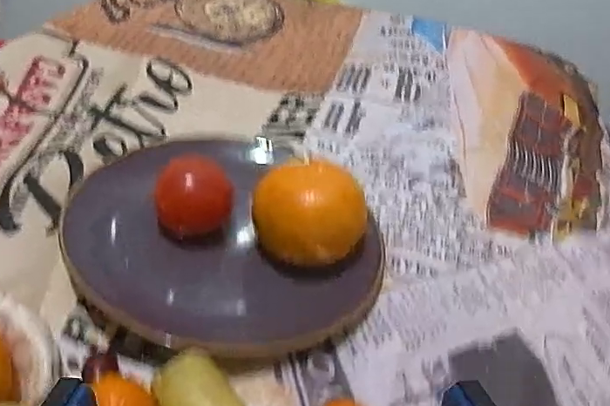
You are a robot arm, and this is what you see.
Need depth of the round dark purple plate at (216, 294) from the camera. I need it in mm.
299
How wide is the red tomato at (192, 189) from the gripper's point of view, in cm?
4.6
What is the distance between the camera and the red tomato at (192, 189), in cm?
30.7
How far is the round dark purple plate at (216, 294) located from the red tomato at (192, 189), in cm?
6.2
